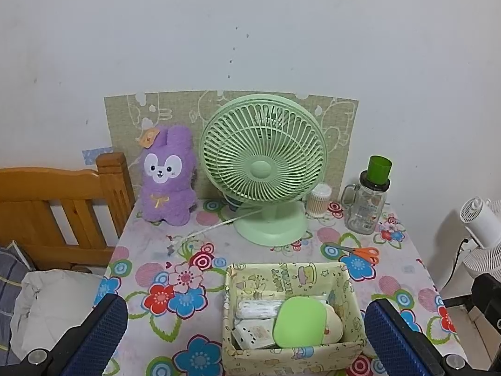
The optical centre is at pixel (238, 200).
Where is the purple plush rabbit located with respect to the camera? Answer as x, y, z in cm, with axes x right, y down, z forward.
(-16.4, -11.8, 60.8)

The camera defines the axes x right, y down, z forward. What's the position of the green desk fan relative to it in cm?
(2.9, -10.2, 43.5)

